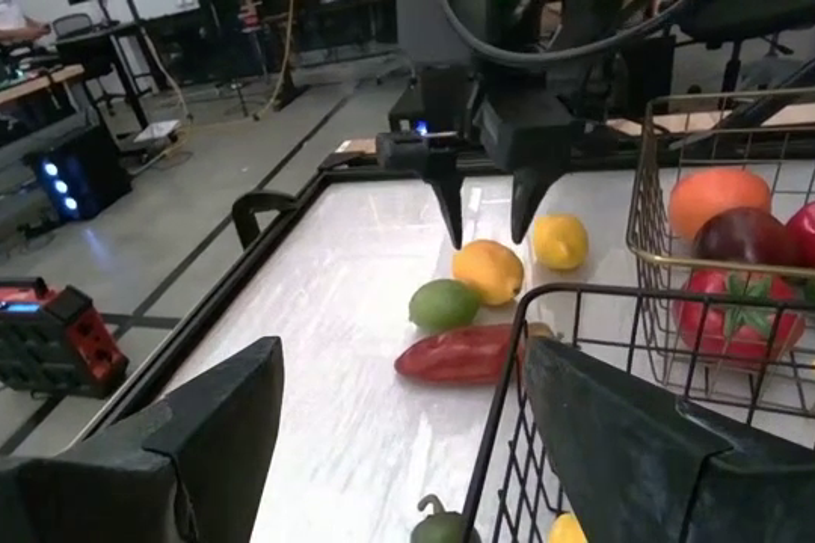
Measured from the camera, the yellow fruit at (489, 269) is 43 cm away.
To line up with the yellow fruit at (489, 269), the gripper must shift right.
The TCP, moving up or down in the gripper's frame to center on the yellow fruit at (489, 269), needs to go 8 cm down.
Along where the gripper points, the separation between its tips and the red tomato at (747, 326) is 17 cm.
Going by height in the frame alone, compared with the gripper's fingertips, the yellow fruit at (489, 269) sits higher.
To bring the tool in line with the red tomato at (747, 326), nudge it right.
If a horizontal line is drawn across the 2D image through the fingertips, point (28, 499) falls below it.
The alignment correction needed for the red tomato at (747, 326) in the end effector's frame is 23 cm right and 7 cm down.
